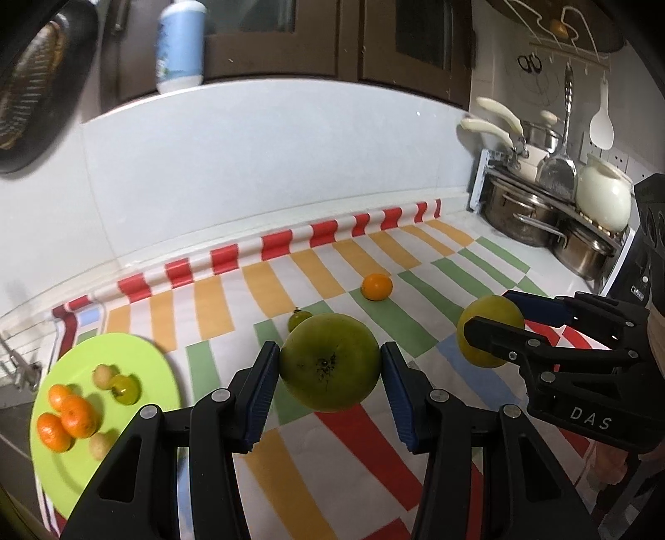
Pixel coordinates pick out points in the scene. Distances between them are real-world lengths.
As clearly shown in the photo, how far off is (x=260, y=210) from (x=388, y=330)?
9.01 inches

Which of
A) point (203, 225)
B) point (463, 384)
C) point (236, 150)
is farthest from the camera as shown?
point (203, 225)

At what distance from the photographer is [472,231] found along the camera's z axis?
437 millimetres

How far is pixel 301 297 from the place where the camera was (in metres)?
0.30

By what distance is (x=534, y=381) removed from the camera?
7.5cm

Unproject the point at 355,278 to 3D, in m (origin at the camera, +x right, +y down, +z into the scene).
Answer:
(0.033, -0.005, 0.329)

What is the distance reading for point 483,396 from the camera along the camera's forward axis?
192 millimetres

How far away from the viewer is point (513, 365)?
8.48 inches

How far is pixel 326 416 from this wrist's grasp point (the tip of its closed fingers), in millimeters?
92

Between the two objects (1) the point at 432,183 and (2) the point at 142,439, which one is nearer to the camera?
(2) the point at 142,439

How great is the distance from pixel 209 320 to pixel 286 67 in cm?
37.1

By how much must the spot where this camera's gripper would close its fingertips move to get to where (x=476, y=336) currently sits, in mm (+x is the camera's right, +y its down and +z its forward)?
(88, -3, 1)

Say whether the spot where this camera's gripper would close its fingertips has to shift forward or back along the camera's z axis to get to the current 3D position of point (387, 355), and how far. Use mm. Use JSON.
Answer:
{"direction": "back", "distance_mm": 24}

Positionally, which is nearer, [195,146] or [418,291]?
[195,146]

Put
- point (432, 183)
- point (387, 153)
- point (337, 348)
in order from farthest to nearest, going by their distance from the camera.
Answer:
point (432, 183)
point (387, 153)
point (337, 348)

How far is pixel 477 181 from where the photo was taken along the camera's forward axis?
49.5 centimetres

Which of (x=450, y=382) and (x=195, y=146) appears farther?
(x=195, y=146)

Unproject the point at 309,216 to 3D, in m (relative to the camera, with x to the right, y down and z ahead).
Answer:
(-0.030, -0.098, 0.372)

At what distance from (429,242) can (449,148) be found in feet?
0.75

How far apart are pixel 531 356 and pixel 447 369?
141 millimetres

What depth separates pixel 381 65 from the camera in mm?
330

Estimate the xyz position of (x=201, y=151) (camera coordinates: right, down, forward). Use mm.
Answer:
(-152, -155, 246)

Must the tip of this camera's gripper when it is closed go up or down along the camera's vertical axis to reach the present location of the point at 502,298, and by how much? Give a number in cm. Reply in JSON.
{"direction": "up", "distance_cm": 2.5}

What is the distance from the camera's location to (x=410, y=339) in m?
0.25

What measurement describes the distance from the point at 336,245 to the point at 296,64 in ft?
0.99

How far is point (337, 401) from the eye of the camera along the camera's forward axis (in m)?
0.10

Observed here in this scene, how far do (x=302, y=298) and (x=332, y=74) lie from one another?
1.173 feet
